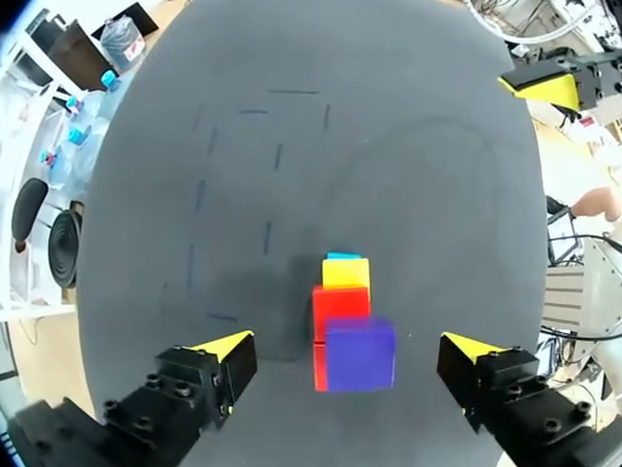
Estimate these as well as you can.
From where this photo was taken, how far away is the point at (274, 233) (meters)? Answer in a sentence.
Along the camera's viewing axis, the point at (274, 233) is 0.257 m out.
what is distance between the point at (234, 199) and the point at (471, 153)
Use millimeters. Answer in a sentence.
The point at (234, 199) and the point at (471, 153) are 296 mm apart.
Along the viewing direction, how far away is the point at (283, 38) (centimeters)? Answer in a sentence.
The point at (283, 38) has a depth from the camera of 29.6 cm.
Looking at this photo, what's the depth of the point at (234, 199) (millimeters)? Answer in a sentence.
The point at (234, 199) appears at a camera distance of 262 mm.
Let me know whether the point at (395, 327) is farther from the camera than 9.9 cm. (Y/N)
Y.
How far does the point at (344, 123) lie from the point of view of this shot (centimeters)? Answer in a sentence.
The range from the camera to the point at (344, 123) is 27.4 cm.
